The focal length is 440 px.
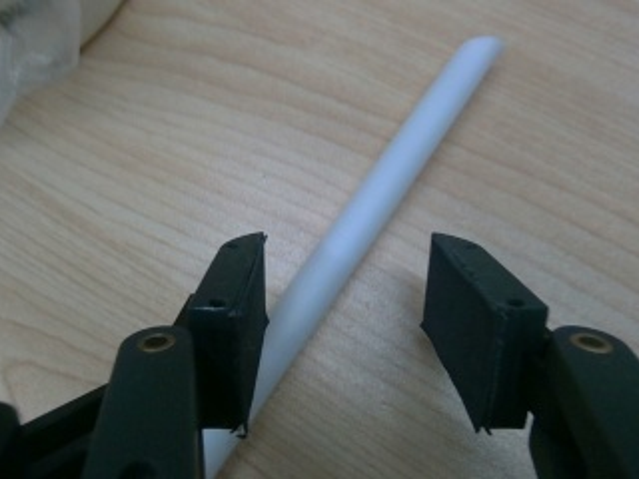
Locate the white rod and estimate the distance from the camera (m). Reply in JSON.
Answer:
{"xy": [368, 204], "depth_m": 0.124}

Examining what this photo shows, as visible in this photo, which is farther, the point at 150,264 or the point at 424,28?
the point at 424,28

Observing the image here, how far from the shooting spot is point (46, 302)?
12.5 centimetres

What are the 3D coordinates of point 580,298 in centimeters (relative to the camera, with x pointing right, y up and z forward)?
(7.2, -1.6, 12.0)

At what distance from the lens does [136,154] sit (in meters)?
0.140

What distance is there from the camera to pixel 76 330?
0.122m

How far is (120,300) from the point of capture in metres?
0.125

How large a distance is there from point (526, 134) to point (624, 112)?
0.032 metres

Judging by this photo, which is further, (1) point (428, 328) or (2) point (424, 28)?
(2) point (424, 28)

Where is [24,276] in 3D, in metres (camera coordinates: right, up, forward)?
(-0.089, -0.011, 0.128)

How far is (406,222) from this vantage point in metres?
0.129

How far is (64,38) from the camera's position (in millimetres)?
128

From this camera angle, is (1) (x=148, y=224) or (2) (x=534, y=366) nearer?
(2) (x=534, y=366)

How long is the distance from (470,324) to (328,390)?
0.169 ft

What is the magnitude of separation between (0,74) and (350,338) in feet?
0.423

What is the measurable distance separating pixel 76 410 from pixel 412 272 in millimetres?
89

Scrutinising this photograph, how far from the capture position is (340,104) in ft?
0.469

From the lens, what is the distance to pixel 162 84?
0.487 feet
